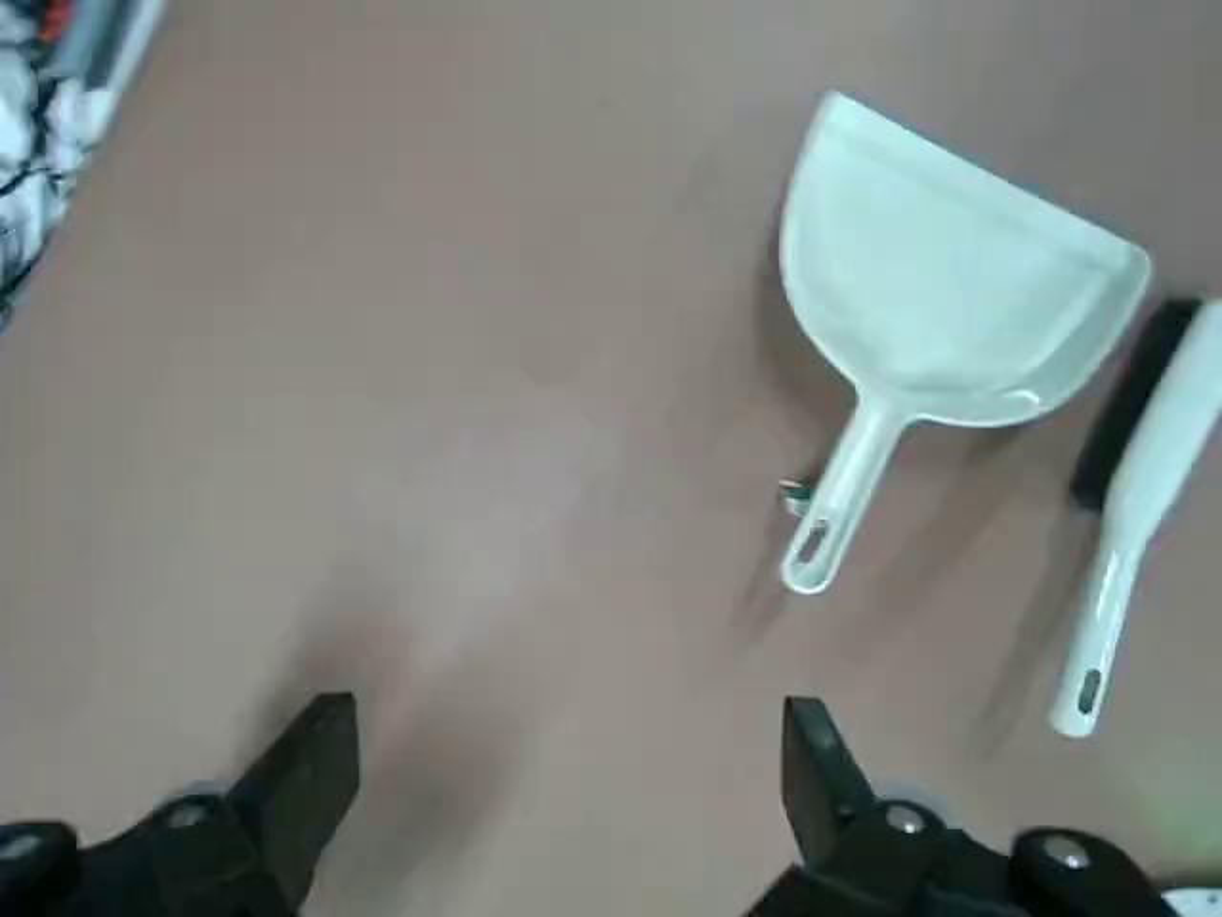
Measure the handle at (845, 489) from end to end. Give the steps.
Real size ≈ 12.8 cm
Edge pixels: (797, 592), (884, 407)
Size in pixels = √((884 − 797)² + (592 − 407)²) = 204 px
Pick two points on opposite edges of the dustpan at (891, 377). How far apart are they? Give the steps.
Real size ≈ 29.9 cm
Edge pixels: (786, 583), (995, 175)
Size in pixels = √((995 − 786)² + (583 − 175)²) = 458 px
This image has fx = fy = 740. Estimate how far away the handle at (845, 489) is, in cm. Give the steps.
Depth = focal length × real size / size in pixels = 740 × 12.8 / 204 = 46.4 cm
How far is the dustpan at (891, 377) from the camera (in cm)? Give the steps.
Depth = focal length × real size / size in pixels = 740 × 29.9 / 458 = 48.3 cm
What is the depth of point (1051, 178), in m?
0.479
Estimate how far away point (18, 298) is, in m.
0.537
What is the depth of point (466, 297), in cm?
51.6
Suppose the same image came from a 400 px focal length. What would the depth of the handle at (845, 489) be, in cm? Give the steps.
Depth = focal length × real size / size in pixels = 400 × 12.8 / 204 = 25.1 cm
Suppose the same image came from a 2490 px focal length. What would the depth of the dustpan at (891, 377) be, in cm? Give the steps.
Depth = focal length × real size / size in pixels = 2490 × 29.9 / 458 = 162.6 cm
